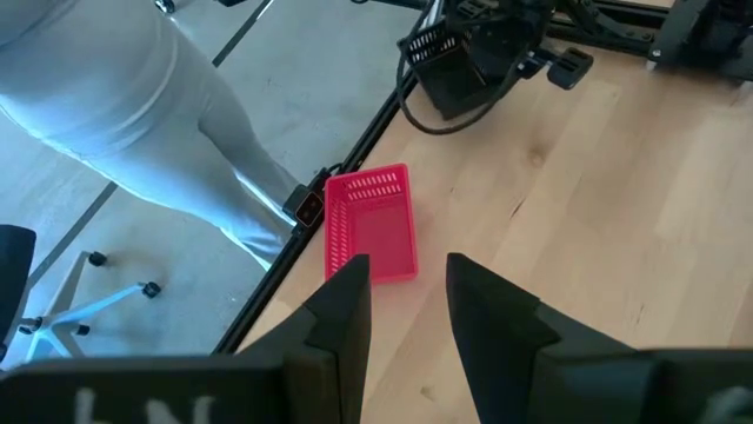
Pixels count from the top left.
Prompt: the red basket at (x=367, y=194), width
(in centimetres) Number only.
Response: 11.6

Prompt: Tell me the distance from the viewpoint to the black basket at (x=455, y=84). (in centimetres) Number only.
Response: 58.6

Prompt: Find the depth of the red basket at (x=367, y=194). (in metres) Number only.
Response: 0.524

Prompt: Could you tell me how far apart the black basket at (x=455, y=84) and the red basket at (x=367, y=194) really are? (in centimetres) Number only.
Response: 22.8

